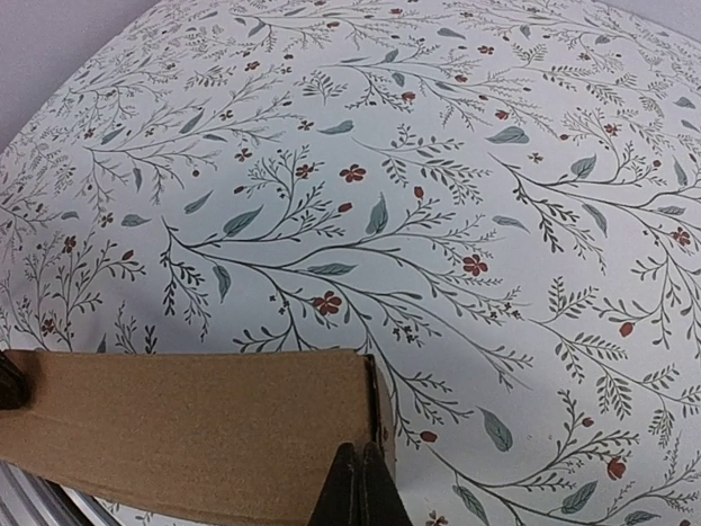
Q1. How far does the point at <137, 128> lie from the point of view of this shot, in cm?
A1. About 33.7 centimetres from the camera.

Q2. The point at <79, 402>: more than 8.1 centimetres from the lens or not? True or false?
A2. true

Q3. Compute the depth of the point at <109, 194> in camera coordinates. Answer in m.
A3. Close to 0.297 metres.

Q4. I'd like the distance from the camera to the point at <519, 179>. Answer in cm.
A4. The point at <519, 179> sits about 24.0 centimetres away.

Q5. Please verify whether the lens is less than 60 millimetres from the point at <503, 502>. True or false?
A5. false

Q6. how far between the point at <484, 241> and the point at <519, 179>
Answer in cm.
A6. They're about 5.8 centimetres apart.

